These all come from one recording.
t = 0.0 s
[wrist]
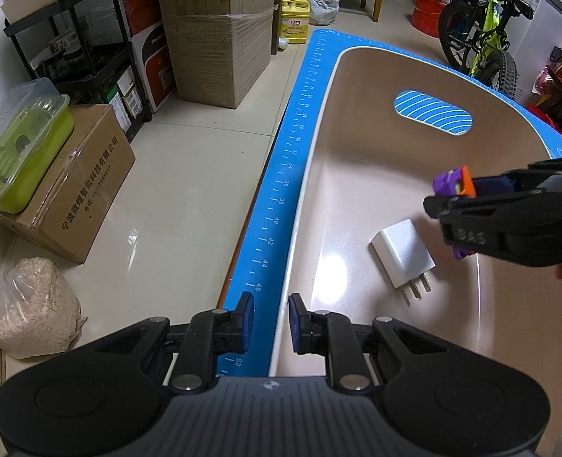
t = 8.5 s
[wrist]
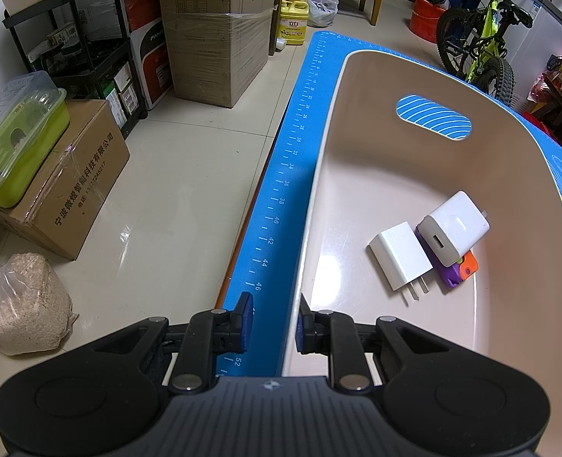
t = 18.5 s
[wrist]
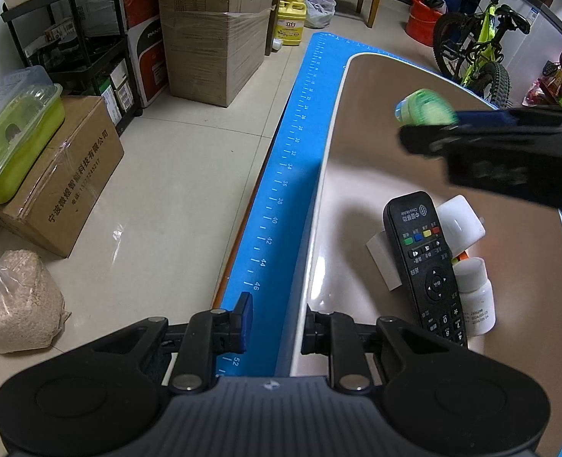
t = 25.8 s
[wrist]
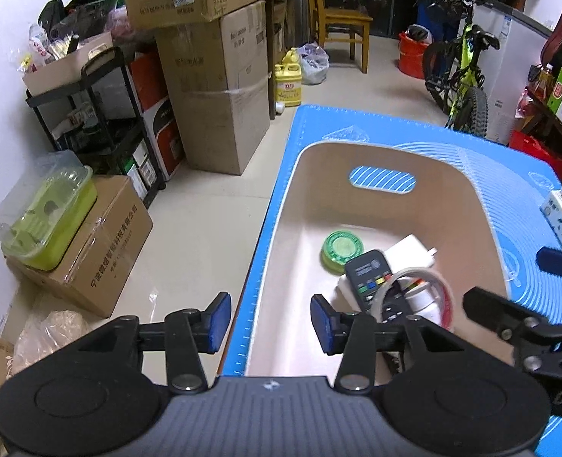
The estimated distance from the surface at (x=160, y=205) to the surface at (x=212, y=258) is 0.338 meters.
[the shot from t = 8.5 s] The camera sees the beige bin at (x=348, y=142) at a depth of 0.265 meters.
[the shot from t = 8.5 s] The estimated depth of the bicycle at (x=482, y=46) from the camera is 0.656 meters.
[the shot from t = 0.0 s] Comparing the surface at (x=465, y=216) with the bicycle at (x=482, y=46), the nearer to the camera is the surface at (x=465, y=216).
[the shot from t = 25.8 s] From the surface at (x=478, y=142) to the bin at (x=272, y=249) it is 0.585 meters.
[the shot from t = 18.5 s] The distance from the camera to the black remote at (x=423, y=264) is 0.188 meters.
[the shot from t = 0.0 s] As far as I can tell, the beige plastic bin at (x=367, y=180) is 0.269 meters from the camera.
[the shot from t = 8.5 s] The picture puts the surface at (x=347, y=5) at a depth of 1.633 meters.
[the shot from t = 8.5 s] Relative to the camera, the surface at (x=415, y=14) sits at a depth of 1.452 meters.
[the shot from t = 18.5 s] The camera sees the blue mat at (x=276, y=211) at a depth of 0.246 meters.
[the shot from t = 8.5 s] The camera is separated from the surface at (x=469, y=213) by 0.208 meters.
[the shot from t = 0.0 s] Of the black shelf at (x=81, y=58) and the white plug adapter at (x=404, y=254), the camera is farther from the black shelf.
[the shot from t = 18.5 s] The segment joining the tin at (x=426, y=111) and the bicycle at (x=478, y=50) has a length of 0.983 meters.
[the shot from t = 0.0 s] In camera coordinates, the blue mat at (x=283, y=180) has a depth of 0.262 meters.
